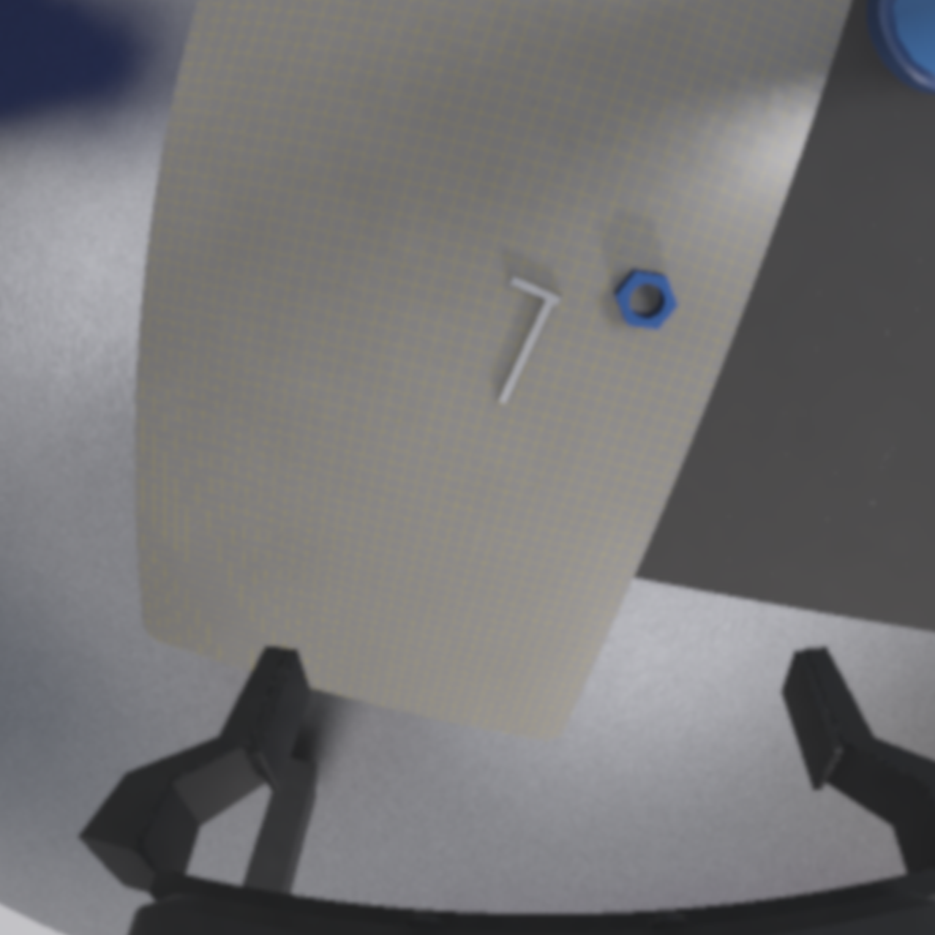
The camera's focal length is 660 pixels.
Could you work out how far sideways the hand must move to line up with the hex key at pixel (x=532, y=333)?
Left by 0.8 cm.
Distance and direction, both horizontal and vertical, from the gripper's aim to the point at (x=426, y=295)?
Left by 7.2 cm, up by 0.9 cm.
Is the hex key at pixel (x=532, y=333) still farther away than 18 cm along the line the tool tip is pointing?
Yes.
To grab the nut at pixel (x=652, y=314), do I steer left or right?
Right.
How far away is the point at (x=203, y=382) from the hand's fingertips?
37.0 cm.
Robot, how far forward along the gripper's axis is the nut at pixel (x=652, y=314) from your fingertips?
28.2 cm.
